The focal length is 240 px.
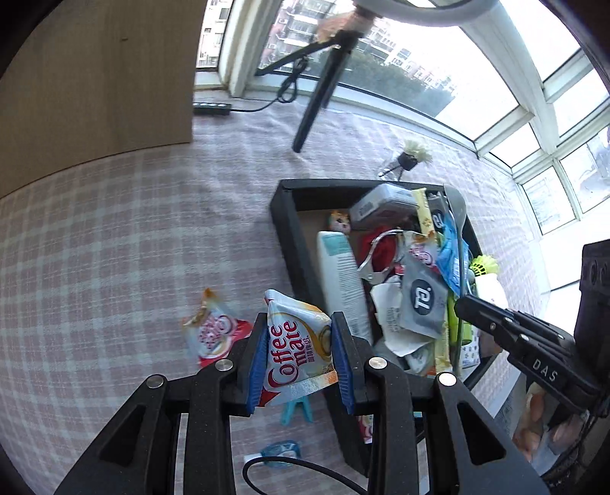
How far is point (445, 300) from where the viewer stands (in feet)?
0.72

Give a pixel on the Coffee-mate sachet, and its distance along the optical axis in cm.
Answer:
(296,345), 11.4 cm

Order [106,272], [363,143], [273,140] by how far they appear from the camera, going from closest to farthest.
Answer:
[106,272] → [273,140] → [363,143]

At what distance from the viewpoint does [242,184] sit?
0.846 ft

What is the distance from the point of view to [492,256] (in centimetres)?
44.9

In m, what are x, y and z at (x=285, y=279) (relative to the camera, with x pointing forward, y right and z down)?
(0.242, -0.017, 0.022)

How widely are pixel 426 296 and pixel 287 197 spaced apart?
174 millimetres

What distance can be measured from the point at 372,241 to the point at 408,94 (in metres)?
0.46

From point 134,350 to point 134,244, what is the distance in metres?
0.11

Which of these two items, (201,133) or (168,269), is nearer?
(168,269)

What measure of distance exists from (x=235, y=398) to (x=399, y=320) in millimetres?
176

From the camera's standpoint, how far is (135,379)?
0.16m

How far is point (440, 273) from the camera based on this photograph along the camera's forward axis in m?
0.23

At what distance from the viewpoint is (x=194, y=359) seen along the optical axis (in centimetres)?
18.7

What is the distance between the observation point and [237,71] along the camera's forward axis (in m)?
0.26

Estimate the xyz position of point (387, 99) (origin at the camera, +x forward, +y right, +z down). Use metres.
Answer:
(0.438, 0.203, -0.379)

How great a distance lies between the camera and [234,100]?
30.0 cm

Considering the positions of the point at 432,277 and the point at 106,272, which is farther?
the point at 432,277
